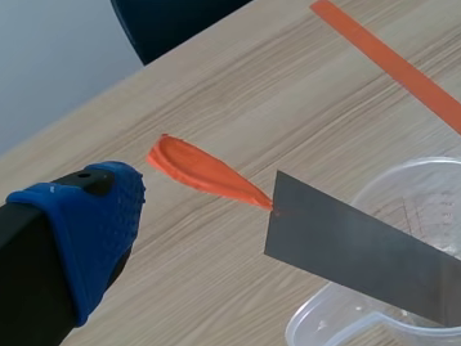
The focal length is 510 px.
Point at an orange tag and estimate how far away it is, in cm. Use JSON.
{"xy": [206, 169], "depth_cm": 22.2}
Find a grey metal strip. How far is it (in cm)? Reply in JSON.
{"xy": [370, 260], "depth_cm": 25.2}
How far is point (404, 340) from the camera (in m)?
0.270
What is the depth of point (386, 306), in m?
0.255
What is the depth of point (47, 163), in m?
0.499
